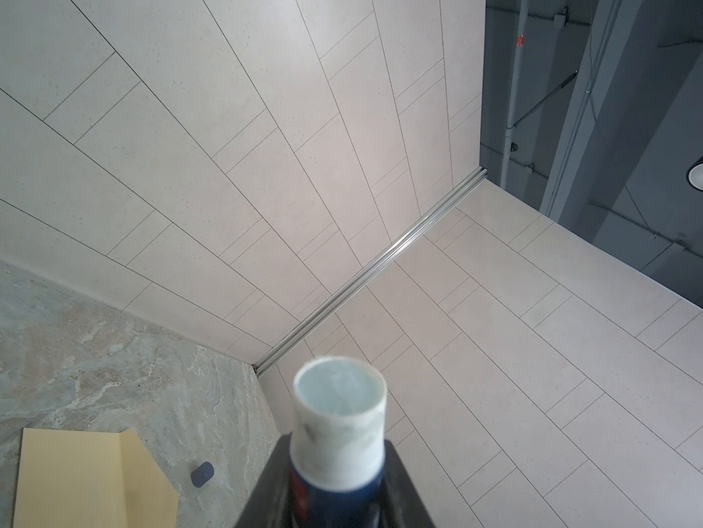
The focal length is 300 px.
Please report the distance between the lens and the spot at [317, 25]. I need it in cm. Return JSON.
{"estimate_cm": 51.5}
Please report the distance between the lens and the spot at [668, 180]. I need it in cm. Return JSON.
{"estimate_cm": 256.3}
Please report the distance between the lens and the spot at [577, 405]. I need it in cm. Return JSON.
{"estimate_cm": 67.3}
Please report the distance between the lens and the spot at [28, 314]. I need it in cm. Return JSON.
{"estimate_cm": 38.3}
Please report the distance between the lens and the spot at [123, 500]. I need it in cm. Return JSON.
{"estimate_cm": 33.2}
